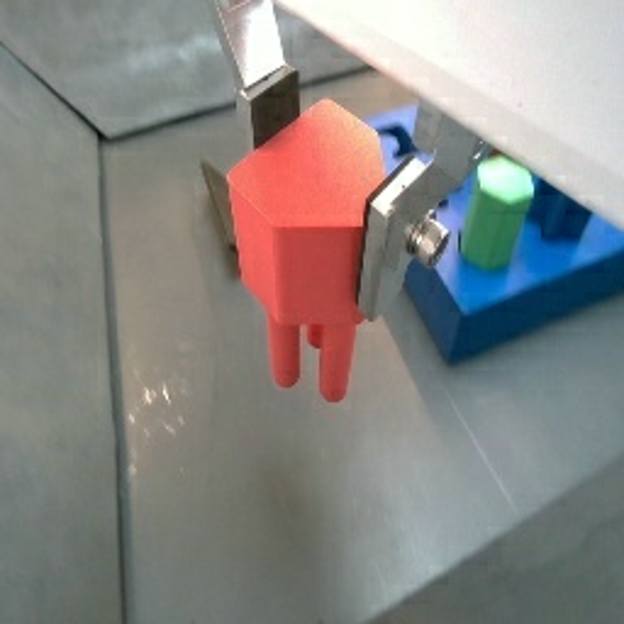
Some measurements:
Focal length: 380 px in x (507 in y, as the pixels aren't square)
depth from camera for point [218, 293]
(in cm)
Point [218, 293] appears at a camera distance of 36.9 cm.
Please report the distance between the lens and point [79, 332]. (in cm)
The camera is separated from point [79, 332] by 31.5 cm.
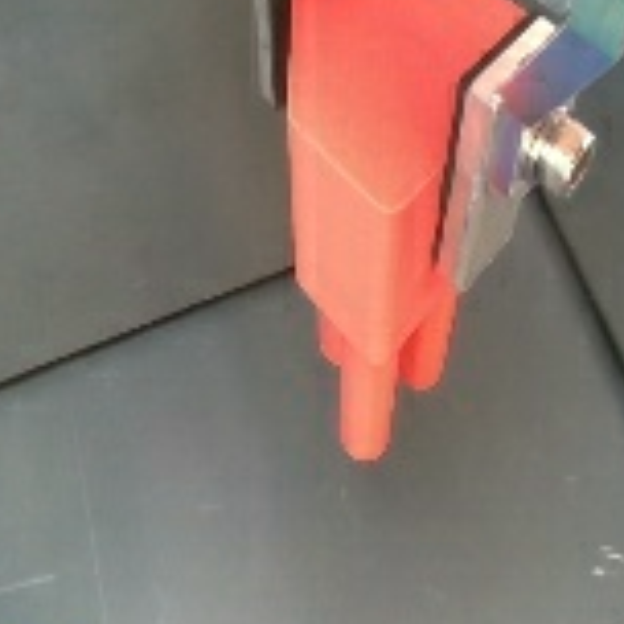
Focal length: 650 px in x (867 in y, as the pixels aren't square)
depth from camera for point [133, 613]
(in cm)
Point [133, 613] appears at a camera distance of 26.8 cm.
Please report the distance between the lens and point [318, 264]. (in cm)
The camera is separated from point [318, 264] by 13.6 cm.
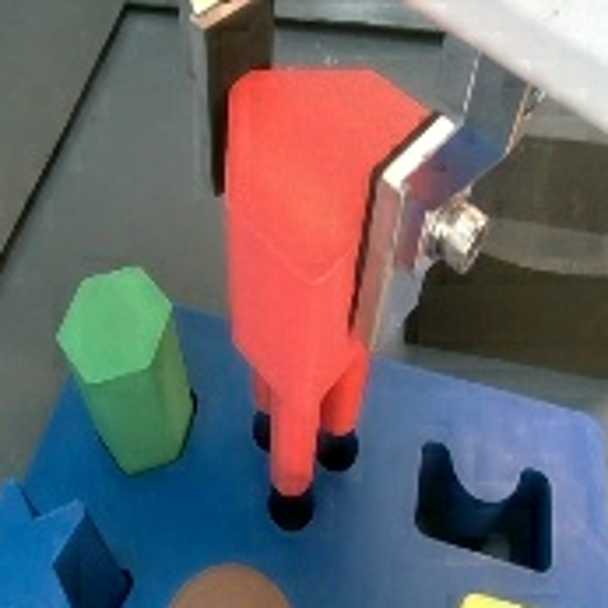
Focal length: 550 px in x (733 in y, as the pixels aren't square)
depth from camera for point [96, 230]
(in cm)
Point [96, 230] appears at a camera distance of 35.4 cm.
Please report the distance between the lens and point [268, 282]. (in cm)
The camera is separated from point [268, 282] by 12.9 cm.
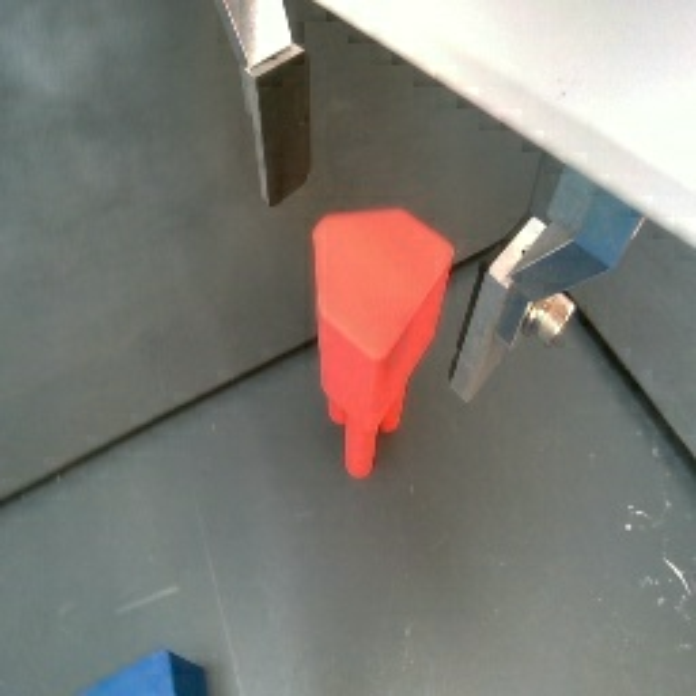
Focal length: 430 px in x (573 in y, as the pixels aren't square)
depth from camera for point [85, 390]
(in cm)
Point [85, 390] appears at a camera distance of 22.3 cm.
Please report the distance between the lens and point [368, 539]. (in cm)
The camera is separated from point [368, 539] by 21.8 cm.
